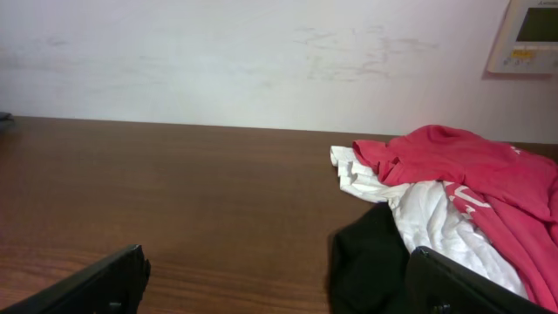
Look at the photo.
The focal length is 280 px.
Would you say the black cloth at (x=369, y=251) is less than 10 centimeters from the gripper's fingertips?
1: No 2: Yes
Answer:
1
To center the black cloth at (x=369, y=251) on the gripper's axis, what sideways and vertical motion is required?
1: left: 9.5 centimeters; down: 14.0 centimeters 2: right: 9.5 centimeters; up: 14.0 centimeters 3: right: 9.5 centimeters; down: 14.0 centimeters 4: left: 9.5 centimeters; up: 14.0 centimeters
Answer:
3
